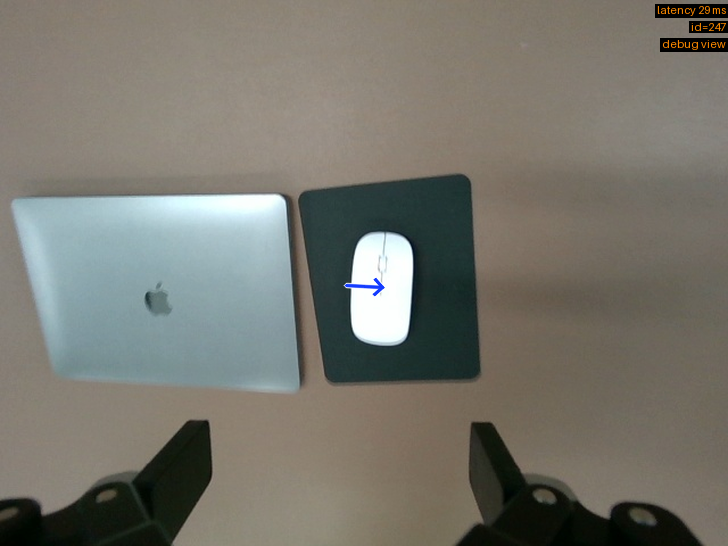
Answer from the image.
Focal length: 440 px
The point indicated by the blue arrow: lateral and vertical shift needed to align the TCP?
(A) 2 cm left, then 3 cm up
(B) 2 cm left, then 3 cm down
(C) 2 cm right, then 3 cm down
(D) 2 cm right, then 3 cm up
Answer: D
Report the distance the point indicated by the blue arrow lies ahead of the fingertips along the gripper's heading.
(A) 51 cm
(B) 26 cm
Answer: B
